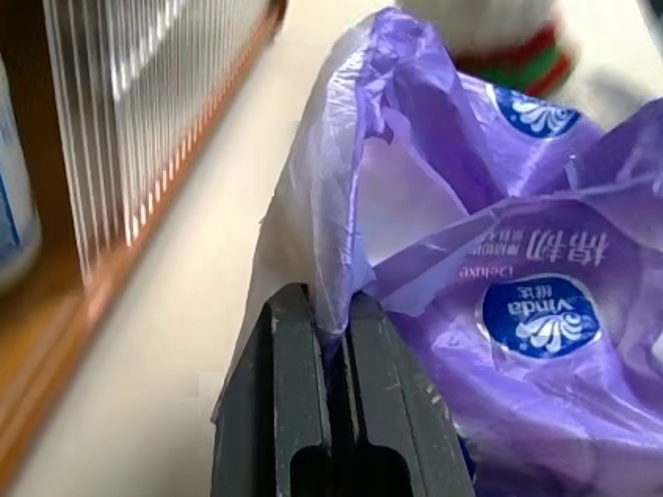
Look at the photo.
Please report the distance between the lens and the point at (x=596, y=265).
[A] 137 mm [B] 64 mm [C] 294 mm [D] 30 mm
A
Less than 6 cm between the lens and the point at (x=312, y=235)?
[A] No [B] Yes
A
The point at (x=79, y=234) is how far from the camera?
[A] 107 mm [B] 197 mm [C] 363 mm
B
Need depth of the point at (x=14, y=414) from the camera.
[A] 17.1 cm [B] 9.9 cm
A
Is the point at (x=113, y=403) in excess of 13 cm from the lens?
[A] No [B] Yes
B
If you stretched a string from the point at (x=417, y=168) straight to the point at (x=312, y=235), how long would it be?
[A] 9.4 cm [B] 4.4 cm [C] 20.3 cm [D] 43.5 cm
B
